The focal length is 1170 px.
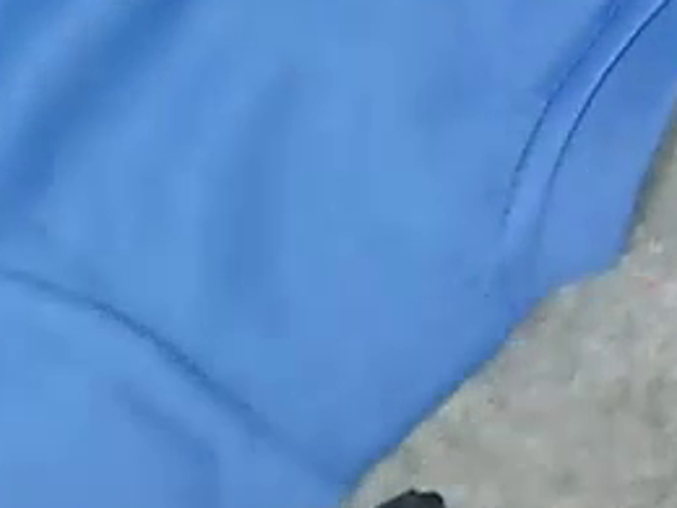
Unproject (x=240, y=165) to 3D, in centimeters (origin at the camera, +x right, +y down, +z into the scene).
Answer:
(-2.0, -1.9, 25.9)

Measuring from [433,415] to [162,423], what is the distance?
59 millimetres

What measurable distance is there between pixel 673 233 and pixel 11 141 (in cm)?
14.3

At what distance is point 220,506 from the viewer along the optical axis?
268 millimetres

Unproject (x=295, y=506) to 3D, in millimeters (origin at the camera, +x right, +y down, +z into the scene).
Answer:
(-10, 57, 268)

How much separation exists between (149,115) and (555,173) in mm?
87

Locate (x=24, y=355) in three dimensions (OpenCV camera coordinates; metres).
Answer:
(-0.066, 0.022, 0.263)

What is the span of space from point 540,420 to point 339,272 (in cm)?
5.8

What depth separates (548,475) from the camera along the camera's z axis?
0.883ft

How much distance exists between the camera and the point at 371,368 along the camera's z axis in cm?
26.5

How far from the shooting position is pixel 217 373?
10.39 inches

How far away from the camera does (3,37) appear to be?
0.834ft

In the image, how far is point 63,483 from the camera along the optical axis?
10.47 inches

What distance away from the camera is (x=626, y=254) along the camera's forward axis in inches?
10.34

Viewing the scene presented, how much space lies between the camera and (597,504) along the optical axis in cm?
27.1

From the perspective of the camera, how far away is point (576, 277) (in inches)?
10.35

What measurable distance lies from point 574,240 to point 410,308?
4.0cm

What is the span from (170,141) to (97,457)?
7.0 centimetres
